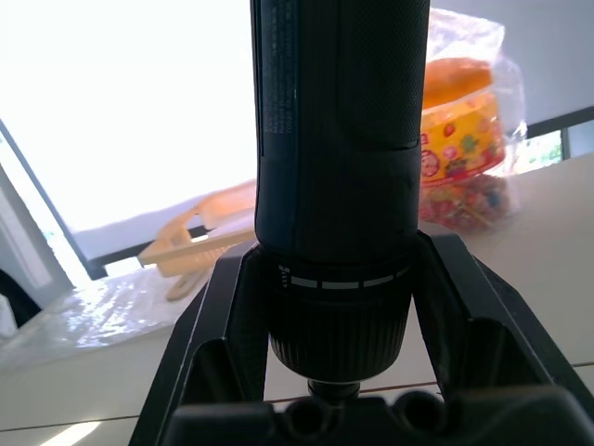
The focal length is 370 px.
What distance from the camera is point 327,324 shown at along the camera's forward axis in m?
0.080

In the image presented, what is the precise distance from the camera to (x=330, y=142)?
68 millimetres

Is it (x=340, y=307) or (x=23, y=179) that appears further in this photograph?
(x=23, y=179)

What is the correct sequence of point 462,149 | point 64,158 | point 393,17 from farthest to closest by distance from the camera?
point 64,158
point 462,149
point 393,17

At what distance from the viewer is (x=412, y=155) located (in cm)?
7.4

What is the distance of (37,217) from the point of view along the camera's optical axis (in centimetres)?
100.7

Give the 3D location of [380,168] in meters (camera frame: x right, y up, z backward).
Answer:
(0.016, 0.011, -0.071)

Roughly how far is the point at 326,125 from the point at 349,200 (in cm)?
1.5

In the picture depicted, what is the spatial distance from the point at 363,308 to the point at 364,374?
2.2 cm

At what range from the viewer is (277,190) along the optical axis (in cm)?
7.5

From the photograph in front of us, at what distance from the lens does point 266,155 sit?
2.94 inches

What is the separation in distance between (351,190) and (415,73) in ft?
0.085

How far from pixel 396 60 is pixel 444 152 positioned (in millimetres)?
401

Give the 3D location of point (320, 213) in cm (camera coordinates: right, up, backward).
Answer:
(0.4, 0.2, -7.2)

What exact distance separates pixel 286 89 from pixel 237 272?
0.038 meters

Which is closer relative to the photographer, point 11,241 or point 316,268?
point 316,268

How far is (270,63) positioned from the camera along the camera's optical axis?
2.65 inches

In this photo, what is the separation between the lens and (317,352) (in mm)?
86

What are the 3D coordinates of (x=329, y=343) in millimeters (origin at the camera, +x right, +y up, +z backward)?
(7, -27, -83)

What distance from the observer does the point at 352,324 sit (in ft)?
0.263

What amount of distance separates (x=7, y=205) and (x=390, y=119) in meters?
1.239

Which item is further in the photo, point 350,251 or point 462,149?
point 462,149

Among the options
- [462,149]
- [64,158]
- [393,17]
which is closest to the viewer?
[393,17]
